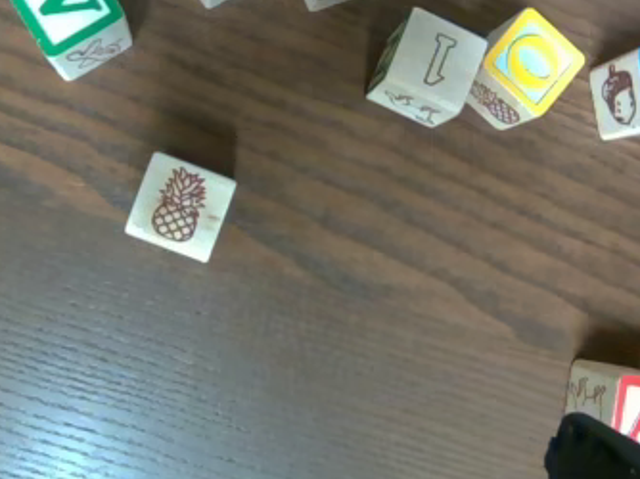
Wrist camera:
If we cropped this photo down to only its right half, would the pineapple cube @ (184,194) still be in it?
no

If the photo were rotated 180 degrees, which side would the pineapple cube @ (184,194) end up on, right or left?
right

